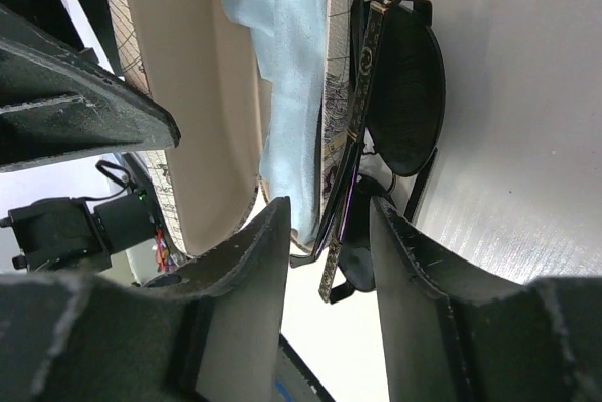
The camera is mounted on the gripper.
Along where the gripper points, the separation between its tips and the open map-printed case at (189, 64) is 5.2 cm.
To be level with the light blue cloth at (292, 44), the gripper must still advance 4.2 cm.
The sunglasses at (410, 106) lies ahead of the gripper tips, along the gripper axis, by 1.8 cm.
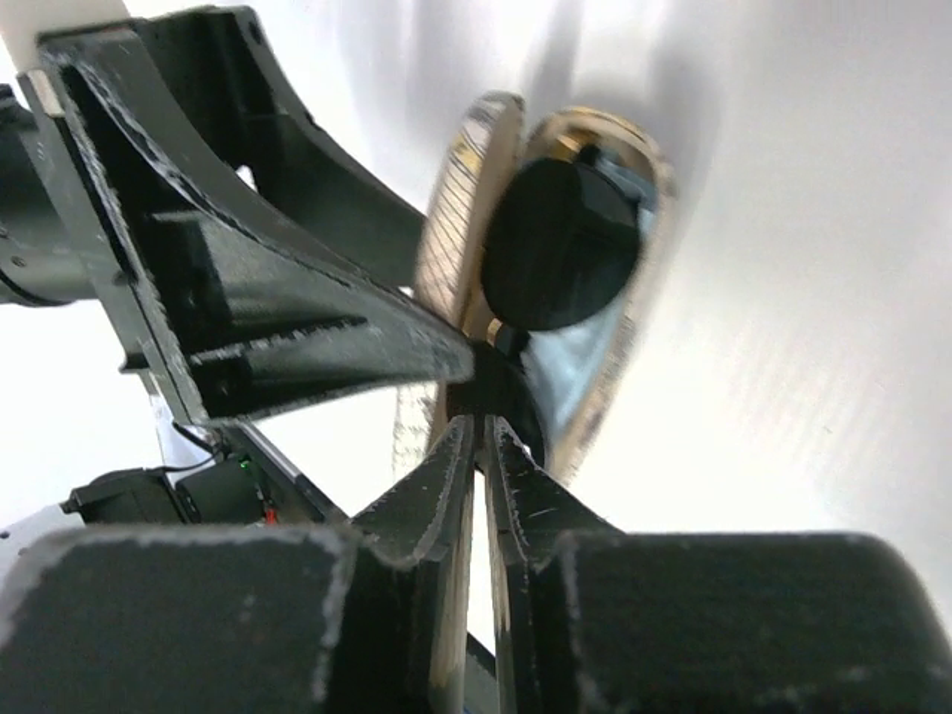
Along where the gripper points, the separation between its tips and the sunglasses at (560, 246) is 6.1 cm.
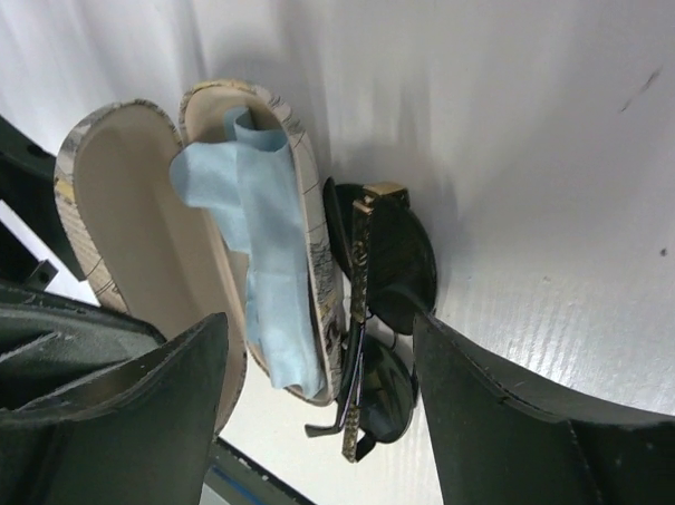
Along where the gripper points, the separation between its tips and the open case at (128, 212) is 3.9 cm.
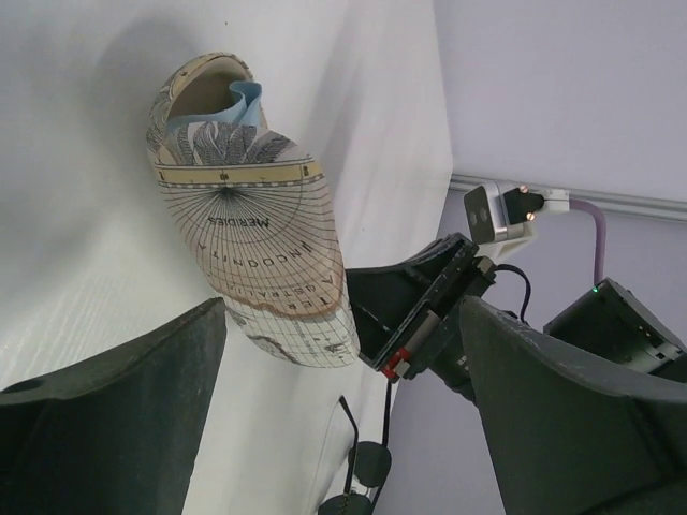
Along where the gripper points, the separation between its tips and the sunglasses at (370, 467) is 4.6 cm.
